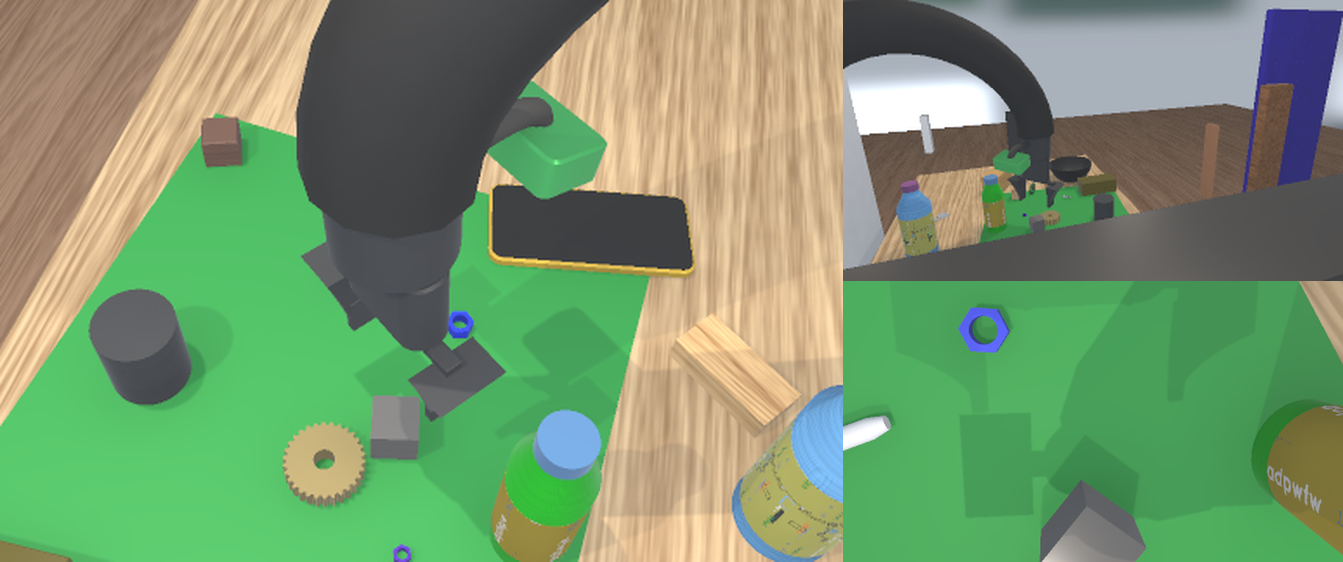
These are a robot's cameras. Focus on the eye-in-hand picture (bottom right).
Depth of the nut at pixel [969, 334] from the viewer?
From the look of it, the nut at pixel [969, 334] is 17.1 centimetres from the camera.

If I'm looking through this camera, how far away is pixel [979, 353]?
The estimated depth of pixel [979, 353] from the camera is 18.1 centimetres.

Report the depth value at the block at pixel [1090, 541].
The distance from the camera to the block at pixel [1090, 541] comes out to 17.2 centimetres.

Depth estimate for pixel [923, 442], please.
The range from the camera to pixel [923, 442] is 18.7 centimetres.

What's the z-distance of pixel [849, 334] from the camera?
Pixel [849, 334] appears at a camera distance of 17.5 centimetres.

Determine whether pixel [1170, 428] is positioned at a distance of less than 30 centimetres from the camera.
Yes

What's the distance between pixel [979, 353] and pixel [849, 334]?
The real-world distance between pixel [979, 353] and pixel [849, 334] is approximately 4.9 centimetres.

